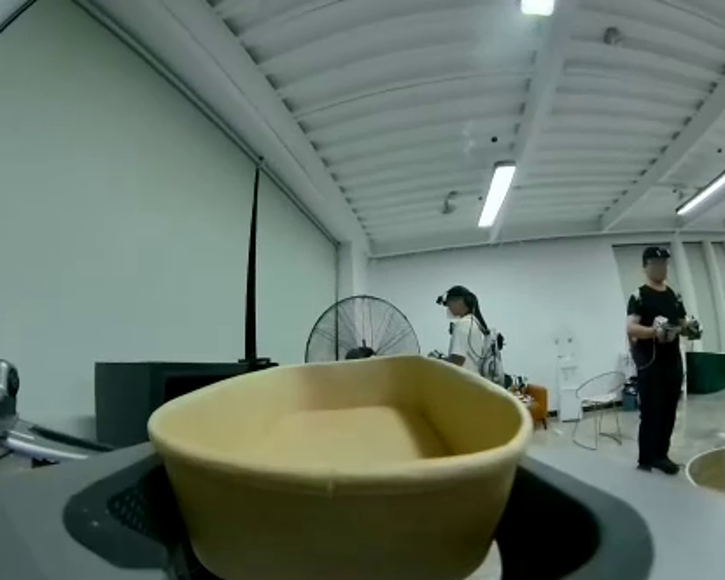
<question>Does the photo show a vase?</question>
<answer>no</answer>
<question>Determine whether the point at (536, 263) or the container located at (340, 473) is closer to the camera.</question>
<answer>the container located at (340, 473)</answer>
